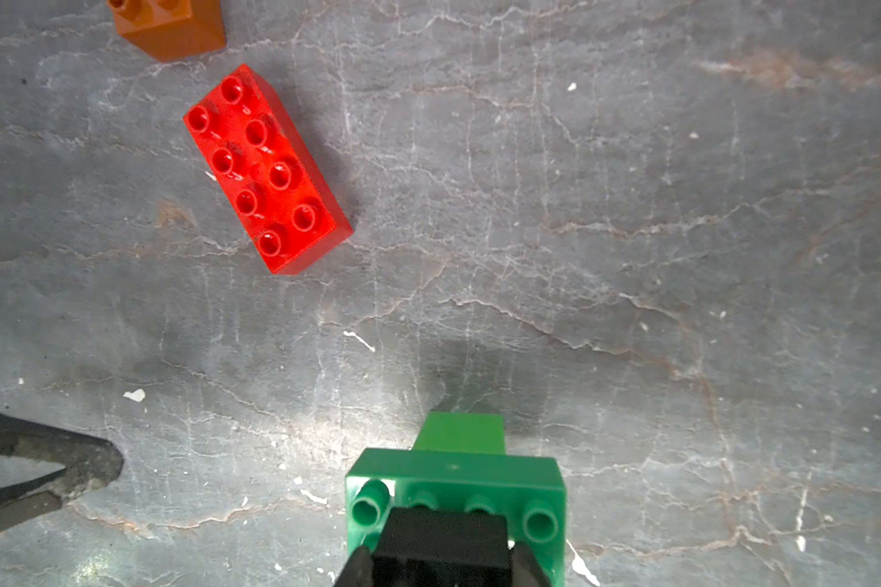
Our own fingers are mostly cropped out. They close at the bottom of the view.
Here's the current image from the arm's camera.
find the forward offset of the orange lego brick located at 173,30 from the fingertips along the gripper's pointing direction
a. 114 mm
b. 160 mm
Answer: a
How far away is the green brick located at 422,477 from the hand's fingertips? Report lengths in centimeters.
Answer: 2.3 cm
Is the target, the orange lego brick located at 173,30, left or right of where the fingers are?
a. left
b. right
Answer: a
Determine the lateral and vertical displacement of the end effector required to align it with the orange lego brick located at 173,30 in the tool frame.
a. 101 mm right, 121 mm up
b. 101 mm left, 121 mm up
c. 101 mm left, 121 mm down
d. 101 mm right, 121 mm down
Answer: b
